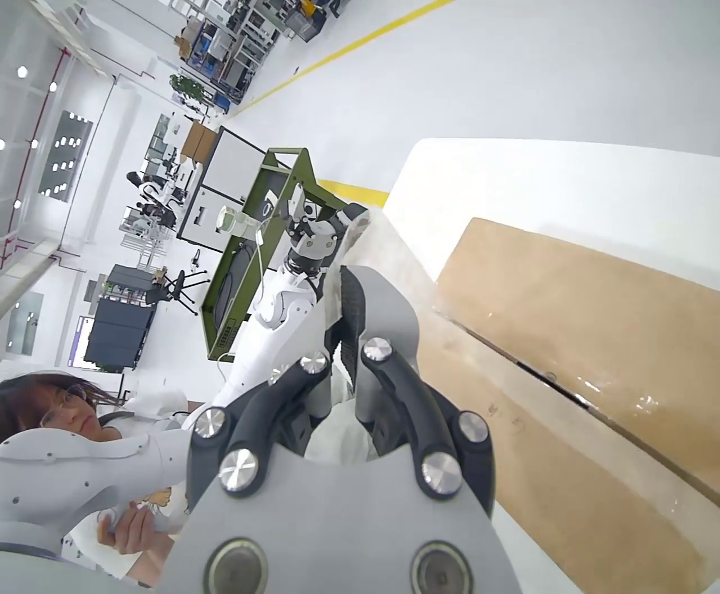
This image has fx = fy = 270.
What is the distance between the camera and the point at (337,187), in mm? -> 2044mm.
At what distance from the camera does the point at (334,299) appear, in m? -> 0.116m.
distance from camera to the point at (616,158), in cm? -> 34.0cm.
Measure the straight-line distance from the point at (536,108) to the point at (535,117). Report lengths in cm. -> 4.5cm.
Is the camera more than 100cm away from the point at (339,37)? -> Yes.
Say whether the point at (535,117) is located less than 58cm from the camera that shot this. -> No.
